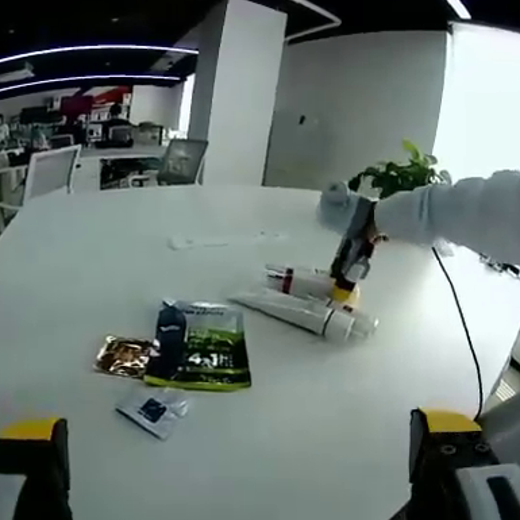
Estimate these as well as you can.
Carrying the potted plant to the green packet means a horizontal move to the left in the frame.
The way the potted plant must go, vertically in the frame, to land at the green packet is down.
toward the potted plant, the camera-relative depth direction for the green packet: farther
